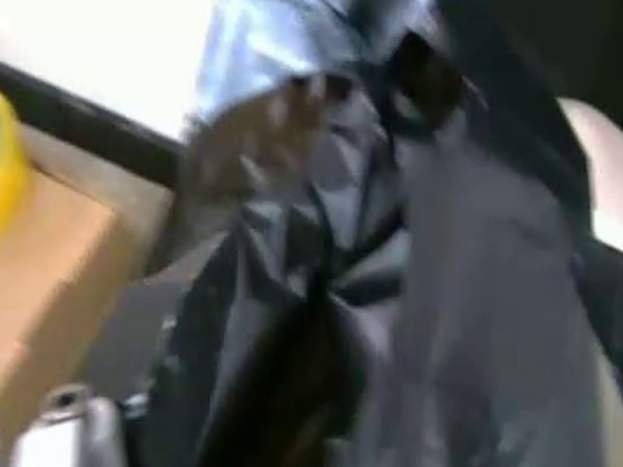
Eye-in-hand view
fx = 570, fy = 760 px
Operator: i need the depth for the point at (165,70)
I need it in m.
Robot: Depth: 0.539m.
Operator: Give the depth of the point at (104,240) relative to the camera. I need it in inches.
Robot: About 20.1in from the camera.
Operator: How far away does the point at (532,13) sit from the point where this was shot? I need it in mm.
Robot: It's 345mm away.
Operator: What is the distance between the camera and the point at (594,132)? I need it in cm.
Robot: It's 39.4cm away.
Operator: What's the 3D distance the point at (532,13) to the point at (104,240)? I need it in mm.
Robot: Straight line: 373mm.
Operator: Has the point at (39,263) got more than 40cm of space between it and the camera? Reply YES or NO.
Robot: YES
